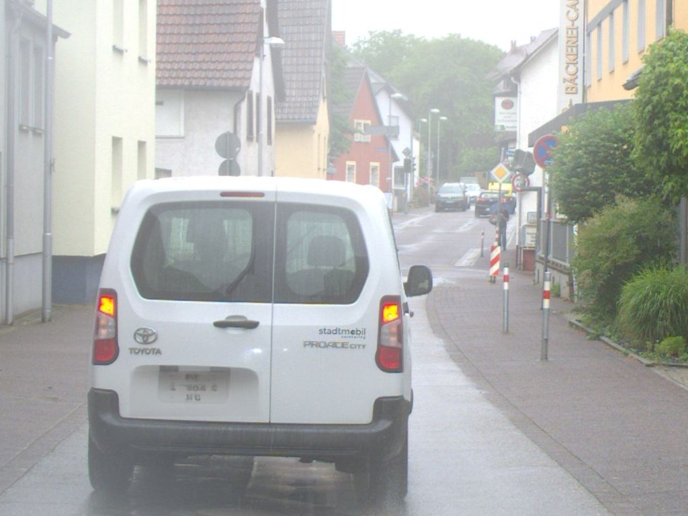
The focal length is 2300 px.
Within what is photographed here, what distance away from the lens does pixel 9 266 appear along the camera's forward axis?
31.4 metres

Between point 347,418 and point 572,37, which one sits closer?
point 347,418

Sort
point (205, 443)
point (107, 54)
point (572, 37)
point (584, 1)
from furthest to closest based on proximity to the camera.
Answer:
point (572, 37) > point (584, 1) > point (107, 54) > point (205, 443)

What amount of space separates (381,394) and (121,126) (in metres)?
26.9

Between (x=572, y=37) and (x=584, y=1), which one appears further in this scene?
(x=572, y=37)

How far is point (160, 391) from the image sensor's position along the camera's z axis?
1193 centimetres

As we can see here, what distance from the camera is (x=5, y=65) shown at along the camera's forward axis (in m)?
29.7

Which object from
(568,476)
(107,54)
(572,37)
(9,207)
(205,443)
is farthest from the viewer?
(572,37)

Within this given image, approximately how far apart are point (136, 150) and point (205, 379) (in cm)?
2912

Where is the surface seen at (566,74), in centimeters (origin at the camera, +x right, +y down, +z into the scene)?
(671, -549, 6956)

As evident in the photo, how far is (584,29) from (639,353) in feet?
105

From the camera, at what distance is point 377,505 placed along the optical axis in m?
12.2

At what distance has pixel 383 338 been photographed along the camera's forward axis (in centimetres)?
1199

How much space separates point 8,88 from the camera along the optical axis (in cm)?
2996

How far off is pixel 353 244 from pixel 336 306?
0.34 meters

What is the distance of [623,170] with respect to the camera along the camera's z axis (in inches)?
1443

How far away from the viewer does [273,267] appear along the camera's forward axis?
11990 millimetres

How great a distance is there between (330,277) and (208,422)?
3.21 ft

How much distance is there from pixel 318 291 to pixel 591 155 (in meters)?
25.5

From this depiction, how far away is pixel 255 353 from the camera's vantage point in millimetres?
11960

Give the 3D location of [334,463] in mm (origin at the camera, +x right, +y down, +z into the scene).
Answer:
(-52, 1056, 11890)

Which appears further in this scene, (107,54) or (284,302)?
(107,54)

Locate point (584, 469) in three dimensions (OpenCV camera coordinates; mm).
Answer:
(1529, 1338, 14682)
